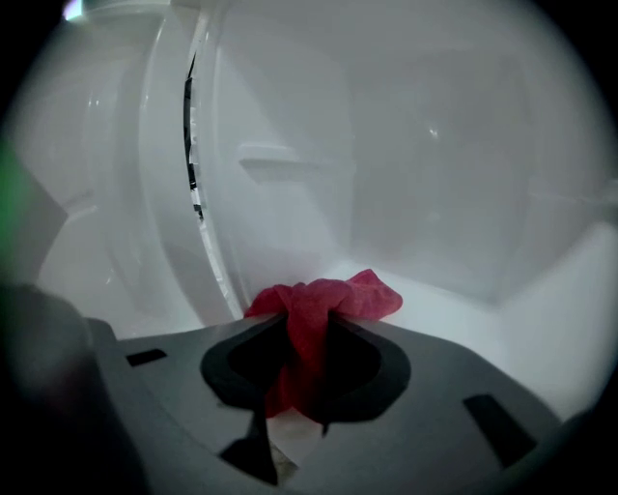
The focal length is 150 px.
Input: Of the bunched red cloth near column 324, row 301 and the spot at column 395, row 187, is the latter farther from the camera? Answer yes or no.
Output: Yes
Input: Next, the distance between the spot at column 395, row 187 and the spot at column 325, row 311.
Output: 15.2 cm
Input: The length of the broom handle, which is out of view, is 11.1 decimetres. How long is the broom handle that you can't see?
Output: The broom handle is 11.1 decimetres long.
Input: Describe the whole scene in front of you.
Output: The view is mostly filled by shiny white panels, with a curved seam running down the left of centre. At the bottom, a grey and black gripper has a crumpled red cloth between its fingers. The corners of the picture are dark, as if seen through a round wide-angle lens.
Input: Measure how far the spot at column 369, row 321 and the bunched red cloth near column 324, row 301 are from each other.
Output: 3.3 cm
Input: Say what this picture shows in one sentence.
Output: A gripper with a red cloth between its dark fingers is in front of a glossy white surface with molded, curved panels.
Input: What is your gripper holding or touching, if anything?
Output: My gripper is holding a bunched red cloth.
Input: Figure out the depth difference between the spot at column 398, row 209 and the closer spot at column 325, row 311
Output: 5.9 cm
